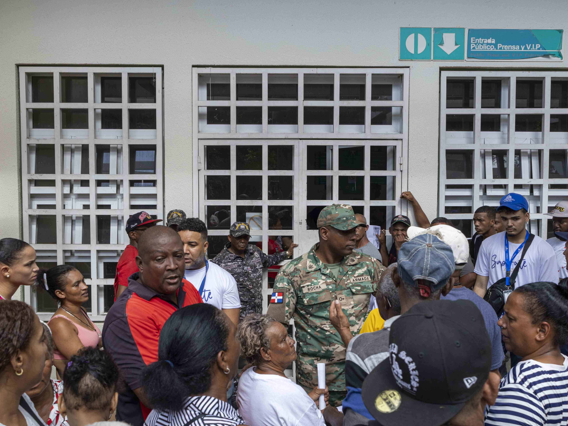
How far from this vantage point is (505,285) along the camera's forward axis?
13.4 feet

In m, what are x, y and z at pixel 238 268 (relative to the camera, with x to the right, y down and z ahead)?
(-0.44, 0.55, 4.76)

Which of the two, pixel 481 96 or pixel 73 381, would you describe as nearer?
pixel 73 381

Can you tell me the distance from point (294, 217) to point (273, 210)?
286 millimetres

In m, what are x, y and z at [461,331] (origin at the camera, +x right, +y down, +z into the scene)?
(0.42, 0.28, 1.14)

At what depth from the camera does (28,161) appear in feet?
19.5

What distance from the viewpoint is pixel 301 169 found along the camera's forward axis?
5.92 meters

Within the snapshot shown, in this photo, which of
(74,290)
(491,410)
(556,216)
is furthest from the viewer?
(556,216)

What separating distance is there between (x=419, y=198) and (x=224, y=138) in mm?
2506

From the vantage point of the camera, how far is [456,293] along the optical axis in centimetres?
225

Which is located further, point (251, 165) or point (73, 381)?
point (251, 165)

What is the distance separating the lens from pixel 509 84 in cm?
589

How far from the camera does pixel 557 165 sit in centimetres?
607

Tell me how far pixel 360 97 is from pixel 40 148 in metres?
4.00

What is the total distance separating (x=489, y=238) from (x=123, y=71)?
4.51m

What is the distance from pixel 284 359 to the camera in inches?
92.7

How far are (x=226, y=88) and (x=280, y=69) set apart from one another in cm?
71

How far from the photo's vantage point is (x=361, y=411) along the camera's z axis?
5.82 ft

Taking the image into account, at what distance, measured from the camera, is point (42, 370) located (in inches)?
68.7

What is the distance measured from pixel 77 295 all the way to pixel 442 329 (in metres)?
2.84

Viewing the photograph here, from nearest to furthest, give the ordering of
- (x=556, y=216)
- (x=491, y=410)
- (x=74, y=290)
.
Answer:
1. (x=491, y=410)
2. (x=74, y=290)
3. (x=556, y=216)

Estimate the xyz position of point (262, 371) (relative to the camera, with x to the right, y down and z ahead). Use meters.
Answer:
(-0.10, 0.76, 2.33)

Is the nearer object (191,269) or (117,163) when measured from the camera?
(191,269)
